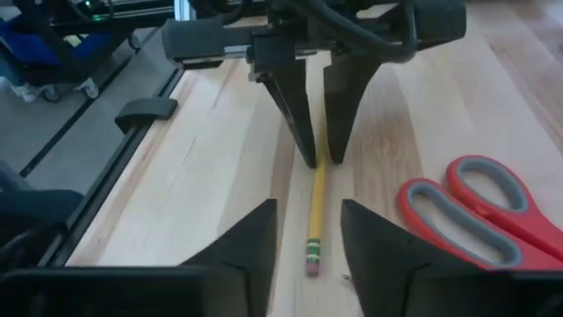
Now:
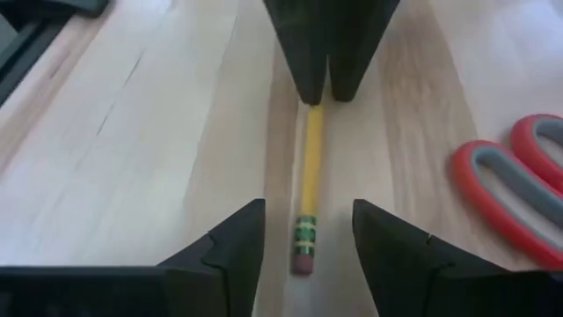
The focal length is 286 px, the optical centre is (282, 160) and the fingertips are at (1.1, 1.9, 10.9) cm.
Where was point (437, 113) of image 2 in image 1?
[393, 161]
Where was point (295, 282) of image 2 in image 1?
[307, 283]
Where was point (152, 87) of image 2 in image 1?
[201, 160]
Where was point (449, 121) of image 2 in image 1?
[401, 167]
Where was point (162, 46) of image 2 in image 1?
[207, 132]
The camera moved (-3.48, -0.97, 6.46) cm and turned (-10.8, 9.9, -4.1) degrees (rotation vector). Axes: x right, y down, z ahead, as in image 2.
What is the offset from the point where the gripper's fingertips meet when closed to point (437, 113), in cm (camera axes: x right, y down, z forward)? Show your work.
Match in image 1: (393, 161)
Lens distortion: small
Without the rotation = (393, 161) rotated by (10.8, -9.9, 4.1) degrees = (342, 114)
Parallax in x = 342 - 437 = -95 px
Pixels from centre = 342 - 282 = 60 px
Depth = (focal length × move right - pixels from centre × move ahead) / parallax = (286 × (-3.48) - 60 × 6.46) / (-95) = (-995.28 - 387.6) / (-95) = -1382.88 / (-95) = 14.6 cm
Right of the camera = (x - centre x) × depth / focal length = (437 - 282) × 14.6 / 286 = 7.9 cm
Down from the camera = (y - centre y) × depth / focal length = (113 - 160) × 14.6 / 286 = -2.4 cm
Offset = (right, down, depth) - fingertips = (7.9, -2.4, 14.6) - (1.1, 1.9, 10.9) = (6.8, -4.3, 3.7) cm
Between the fingers? no
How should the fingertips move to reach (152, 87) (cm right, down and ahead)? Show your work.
Match in image 1: (201, 160)
Lens distortion: small
Without the rotation = (201, 160) rotated by (10.8, -9.9, 4.1) degrees = (144, 95)
Parallax in x = 144 - 152 = -8 px, too small to triangulate
Estimated depth ≈ 14.3 cm
Right of the camera = (x - centre x) × depth / focal length = (152 - 282) × 14.3 / 286 = -6.5 cm
Down from the camera = (y - centre y) × depth / focal length = (87 - 160) × 14.3 / 286 = -3.7 cm
Offset = (right, down, depth) - fingertips = (-6.5, -3.7, 14.3) - (1.1, 1.9, 10.9) = (-7.6, -5.6, 3.4) cm
Between the fingers? no
